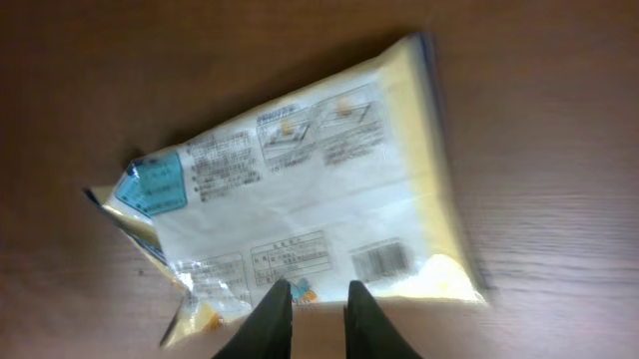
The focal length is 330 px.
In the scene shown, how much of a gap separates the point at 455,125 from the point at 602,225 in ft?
0.380

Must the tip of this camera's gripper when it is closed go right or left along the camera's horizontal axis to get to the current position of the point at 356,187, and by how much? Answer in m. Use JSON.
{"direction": "right", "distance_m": 0.023}

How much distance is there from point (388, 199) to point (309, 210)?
46 mm

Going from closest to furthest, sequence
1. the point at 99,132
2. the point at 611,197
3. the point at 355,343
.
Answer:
the point at 355,343, the point at 611,197, the point at 99,132

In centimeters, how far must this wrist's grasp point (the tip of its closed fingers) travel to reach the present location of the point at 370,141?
10.2

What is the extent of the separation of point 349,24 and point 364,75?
0.128 ft

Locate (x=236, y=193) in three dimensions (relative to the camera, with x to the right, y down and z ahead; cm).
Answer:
(-4.9, 0.9, 19.6)

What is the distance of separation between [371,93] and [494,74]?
7.7 cm

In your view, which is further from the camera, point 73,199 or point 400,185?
point 73,199

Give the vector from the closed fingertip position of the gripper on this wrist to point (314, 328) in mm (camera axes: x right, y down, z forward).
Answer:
(-2, 86, 164)

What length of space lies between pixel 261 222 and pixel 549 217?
0.185 m

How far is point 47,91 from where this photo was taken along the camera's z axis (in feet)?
0.762

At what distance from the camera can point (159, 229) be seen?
210 millimetres

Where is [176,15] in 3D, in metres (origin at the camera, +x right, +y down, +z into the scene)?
(-0.089, -0.104, 0.204)

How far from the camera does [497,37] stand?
18.3cm

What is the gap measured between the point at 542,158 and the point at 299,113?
152 mm

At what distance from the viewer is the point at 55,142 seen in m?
0.244

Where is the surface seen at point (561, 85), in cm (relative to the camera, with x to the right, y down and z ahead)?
(14.1, -5.4, 18.5)

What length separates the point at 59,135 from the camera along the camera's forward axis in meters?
0.241

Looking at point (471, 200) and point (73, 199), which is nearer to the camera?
point (471, 200)

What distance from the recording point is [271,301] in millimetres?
78

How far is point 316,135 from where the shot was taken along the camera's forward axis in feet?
0.593

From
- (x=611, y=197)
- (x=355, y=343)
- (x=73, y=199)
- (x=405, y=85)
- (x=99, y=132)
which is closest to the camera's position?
(x=355, y=343)

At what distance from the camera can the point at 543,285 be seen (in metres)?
0.222

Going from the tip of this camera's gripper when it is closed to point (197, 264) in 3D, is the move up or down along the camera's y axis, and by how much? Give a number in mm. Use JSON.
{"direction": "down", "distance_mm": 21}

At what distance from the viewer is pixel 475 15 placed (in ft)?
0.594

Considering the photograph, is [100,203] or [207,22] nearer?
[207,22]
